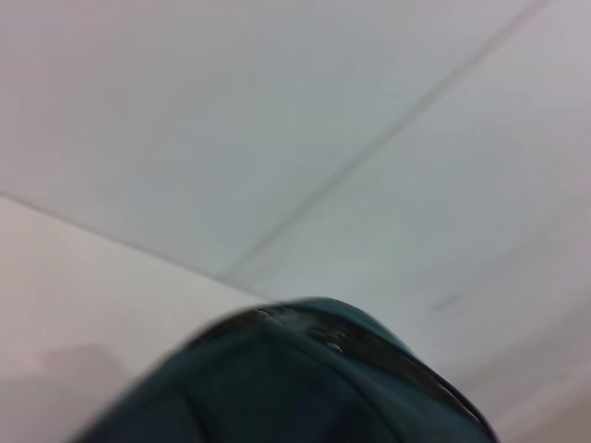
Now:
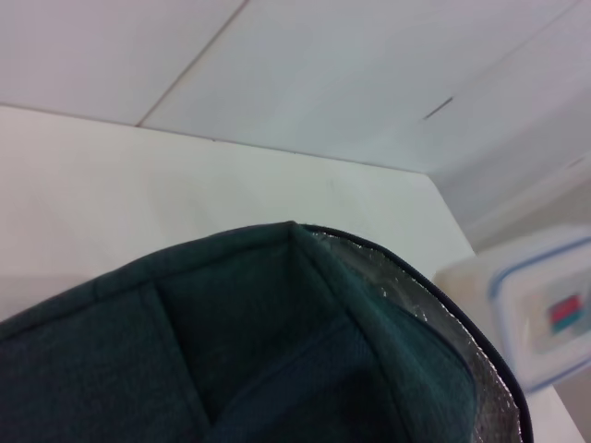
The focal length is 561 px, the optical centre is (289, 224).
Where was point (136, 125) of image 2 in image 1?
[214, 279]
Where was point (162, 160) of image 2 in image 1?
[231, 308]
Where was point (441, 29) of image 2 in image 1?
[448, 233]
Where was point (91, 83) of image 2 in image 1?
[198, 240]
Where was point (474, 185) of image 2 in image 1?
[466, 388]
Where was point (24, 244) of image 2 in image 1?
[146, 347]
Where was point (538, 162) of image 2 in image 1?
[523, 373]
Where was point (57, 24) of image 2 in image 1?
[195, 193]
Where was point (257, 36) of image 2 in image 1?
[319, 219]
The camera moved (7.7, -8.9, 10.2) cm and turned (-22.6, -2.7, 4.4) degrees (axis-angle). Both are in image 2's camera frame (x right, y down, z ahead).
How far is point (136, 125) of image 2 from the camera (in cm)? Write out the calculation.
Same point in image 1: (214, 279)
Lens distortion: small
With the camera's turn undone = (214, 279) rotated by (22.6, 2.7, -4.4) degrees = (234, 58)
Shift in x = 234 - 136 = 98 px
Pixels from centre = 234 - 289 = -55 px
Depth = (focal length · move right - pixels from centre · move ahead) / shift = (561 · 7.7 - (-55) · 10.2) / 98 = (4319.7 - (-561)) / 98 = 4880.7 / 98 = 49.8 cm
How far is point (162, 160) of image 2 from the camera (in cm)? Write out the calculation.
Same point in image 1: (231, 308)
Lens distortion: small
With the camera's turn undone = (231, 308) rotated by (22.6, 2.7, -4.4) degrees = (255, 87)
Shift in x = 255 - 162 = 93 px
Pixels from centre = 255 - 289 = -34 px
Depth = (focal length · move right - pixels from centre · move ahead) / shift = (561 · 7.7 - (-34) · 10.2) / 93 = (4319.7 - (-346.8)) / 93 = 4666.5 / 93 = 50.2 cm
